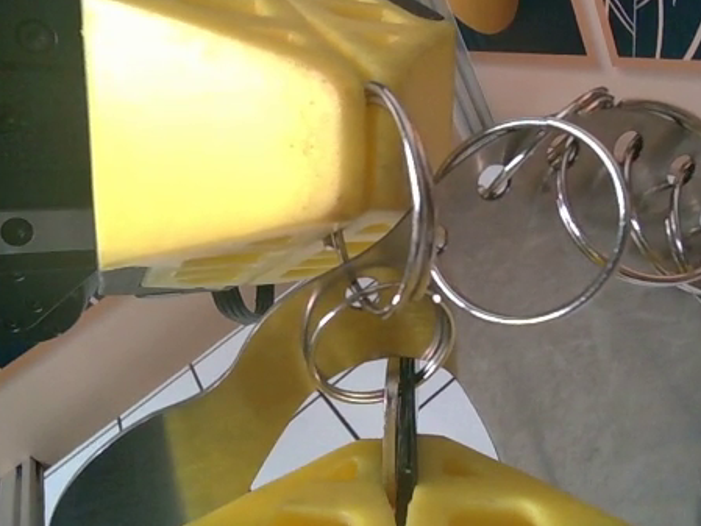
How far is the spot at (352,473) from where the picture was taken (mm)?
The camera is 81 mm from the spot at (352,473).
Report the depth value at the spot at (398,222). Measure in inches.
Roughly 2.8 in.
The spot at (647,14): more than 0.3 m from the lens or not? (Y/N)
Y
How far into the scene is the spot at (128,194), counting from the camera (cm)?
Depth: 7.3 cm.
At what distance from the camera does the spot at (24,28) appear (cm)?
11.5 cm.
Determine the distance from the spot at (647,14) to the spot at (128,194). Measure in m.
0.586 m
